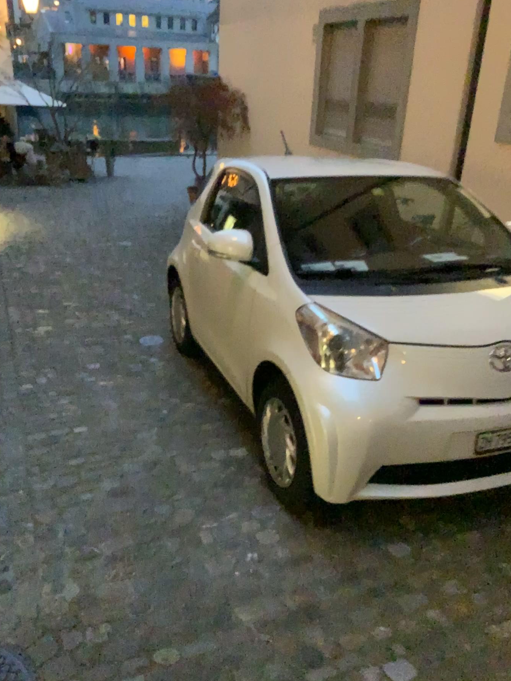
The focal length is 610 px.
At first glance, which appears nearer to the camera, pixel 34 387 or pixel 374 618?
pixel 374 618

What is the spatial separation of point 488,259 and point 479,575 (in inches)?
62.7

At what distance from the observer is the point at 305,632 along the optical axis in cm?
213

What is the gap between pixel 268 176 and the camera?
11.7ft

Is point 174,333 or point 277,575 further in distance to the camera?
point 174,333

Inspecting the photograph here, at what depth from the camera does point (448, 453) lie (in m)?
2.55

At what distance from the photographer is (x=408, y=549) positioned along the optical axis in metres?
2.56

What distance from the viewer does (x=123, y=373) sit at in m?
4.15

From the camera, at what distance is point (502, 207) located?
3.60 m

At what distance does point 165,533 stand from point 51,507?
0.56m

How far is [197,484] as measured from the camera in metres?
2.95

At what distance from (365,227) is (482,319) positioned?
6.33ft

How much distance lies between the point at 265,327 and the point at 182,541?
1.01 meters

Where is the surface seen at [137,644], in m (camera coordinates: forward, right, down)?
(2.07, -0.40, 1.03)

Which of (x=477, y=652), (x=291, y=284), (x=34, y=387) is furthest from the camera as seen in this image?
(x=34, y=387)

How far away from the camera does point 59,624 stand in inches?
84.5

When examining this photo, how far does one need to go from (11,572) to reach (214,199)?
8.38 feet

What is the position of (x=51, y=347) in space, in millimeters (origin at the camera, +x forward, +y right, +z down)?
(4513, -1507, 52)

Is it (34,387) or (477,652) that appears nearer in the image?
(477,652)

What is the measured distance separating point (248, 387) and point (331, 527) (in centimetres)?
86

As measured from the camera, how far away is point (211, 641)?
6.84 ft

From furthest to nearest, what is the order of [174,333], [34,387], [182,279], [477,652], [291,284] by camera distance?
1. [174,333]
2. [182,279]
3. [34,387]
4. [291,284]
5. [477,652]

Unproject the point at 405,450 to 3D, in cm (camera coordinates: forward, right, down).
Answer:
(249, 61, 45)
